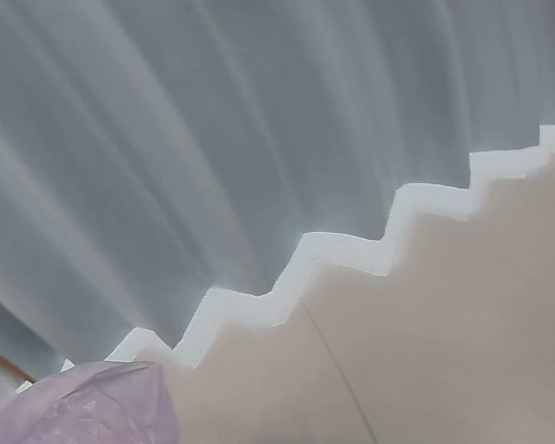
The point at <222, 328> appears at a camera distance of four hundred sixty-nine millimetres.
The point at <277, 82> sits four hundred twelve millimetres from the camera.
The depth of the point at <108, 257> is three hundred forty-five millimetres.
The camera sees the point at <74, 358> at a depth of four hundred twenty-six millimetres.
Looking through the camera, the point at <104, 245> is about three hundred forty-two millimetres away.
